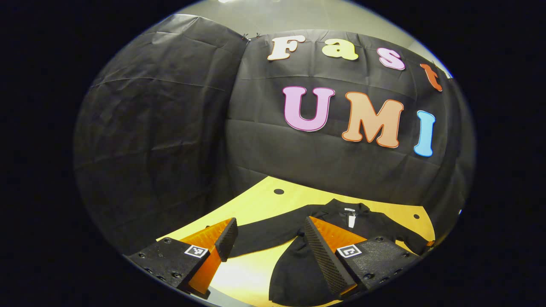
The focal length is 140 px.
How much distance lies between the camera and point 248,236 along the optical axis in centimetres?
33.9

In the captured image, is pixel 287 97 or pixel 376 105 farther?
pixel 287 97

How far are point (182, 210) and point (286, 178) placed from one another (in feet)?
2.284

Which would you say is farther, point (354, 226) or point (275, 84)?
point (275, 84)

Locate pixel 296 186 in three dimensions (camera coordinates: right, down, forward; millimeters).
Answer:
(125, 192, 701)

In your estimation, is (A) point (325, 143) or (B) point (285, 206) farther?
(A) point (325, 143)

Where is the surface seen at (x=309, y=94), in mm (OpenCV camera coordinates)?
(208, -394, 680)

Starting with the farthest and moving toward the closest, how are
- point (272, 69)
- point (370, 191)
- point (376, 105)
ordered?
point (272, 69) > point (370, 191) > point (376, 105)

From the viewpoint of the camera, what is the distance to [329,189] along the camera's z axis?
0.714 metres

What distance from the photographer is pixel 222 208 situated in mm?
454

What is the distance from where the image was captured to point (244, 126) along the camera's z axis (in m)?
0.876

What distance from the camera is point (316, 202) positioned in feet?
1.829

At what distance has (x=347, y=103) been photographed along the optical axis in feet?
1.940

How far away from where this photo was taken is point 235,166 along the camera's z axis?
94.8 centimetres

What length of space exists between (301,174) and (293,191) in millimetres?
169

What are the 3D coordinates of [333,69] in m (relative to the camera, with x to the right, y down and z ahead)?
(0.349, -0.563, 0.575)

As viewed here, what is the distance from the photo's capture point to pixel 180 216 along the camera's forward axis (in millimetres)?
589

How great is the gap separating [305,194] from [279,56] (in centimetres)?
100.8

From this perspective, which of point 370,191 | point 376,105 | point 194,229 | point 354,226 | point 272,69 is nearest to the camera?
point 194,229

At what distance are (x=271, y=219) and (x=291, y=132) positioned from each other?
0.542 meters

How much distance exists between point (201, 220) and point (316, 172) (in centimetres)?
63.3

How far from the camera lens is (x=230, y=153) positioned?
3.107 feet

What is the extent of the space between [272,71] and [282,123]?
431mm
